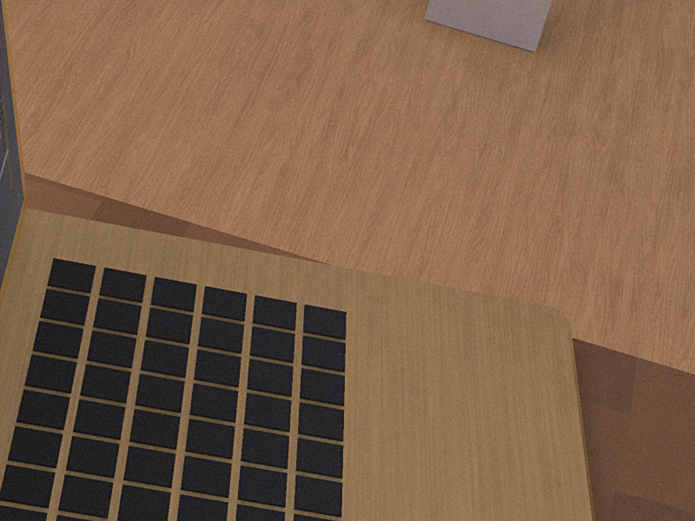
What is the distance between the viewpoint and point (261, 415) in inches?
27.17

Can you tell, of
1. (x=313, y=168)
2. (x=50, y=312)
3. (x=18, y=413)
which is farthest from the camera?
(x=313, y=168)

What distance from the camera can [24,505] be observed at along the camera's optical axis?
631 mm

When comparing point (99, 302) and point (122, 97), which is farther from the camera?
point (122, 97)

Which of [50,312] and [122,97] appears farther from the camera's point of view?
[122,97]

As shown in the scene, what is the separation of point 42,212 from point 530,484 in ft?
0.703

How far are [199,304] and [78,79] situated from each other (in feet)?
4.771

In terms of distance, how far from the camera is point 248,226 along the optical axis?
6.572ft

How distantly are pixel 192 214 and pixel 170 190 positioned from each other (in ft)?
0.142

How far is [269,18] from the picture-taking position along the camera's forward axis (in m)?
2.351

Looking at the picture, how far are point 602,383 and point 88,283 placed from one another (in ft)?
0.662

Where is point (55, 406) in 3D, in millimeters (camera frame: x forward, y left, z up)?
(670, 98, -49)

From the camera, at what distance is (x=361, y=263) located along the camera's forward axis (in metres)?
1.995

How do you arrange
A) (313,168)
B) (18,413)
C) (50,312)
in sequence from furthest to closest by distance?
(313,168) → (50,312) → (18,413)

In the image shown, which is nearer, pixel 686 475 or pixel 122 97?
pixel 686 475

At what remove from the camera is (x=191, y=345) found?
71.4 cm

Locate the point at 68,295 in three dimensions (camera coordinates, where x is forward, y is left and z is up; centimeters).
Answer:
(72.0, 10.1, -1.3)

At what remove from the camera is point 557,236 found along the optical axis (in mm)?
2112

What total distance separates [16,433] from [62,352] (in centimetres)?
4.6

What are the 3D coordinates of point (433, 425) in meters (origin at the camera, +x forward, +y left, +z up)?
(0.708, -0.031, -0.059)

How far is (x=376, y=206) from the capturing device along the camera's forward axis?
6.834 feet

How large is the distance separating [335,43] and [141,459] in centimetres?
171.0

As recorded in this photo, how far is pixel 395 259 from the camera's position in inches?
79.28
